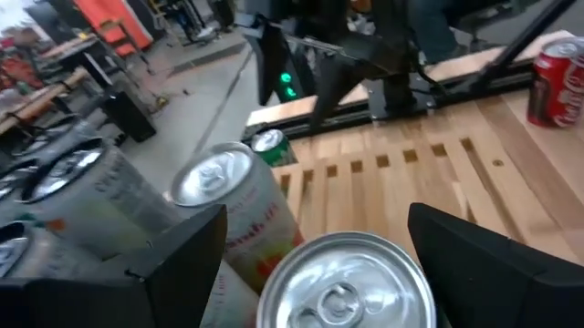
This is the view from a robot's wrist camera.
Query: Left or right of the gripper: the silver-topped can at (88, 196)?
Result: For the silver-topped can at (88, 196), it's left.
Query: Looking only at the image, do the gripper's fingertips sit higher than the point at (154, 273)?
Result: Yes.
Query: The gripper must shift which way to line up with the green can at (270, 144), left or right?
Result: For the green can at (270, 144), it's left.
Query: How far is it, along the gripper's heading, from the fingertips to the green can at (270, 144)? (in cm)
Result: 37.5 cm from the fingertips.
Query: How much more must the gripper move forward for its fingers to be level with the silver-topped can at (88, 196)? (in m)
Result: I'd say 0.047 m.
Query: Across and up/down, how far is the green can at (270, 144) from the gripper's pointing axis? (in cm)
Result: It's 5.0 cm to the left and 7.7 cm down.
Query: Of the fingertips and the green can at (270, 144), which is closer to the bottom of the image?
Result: The fingertips are nearer the bottom of the image than the green can at (270, 144).
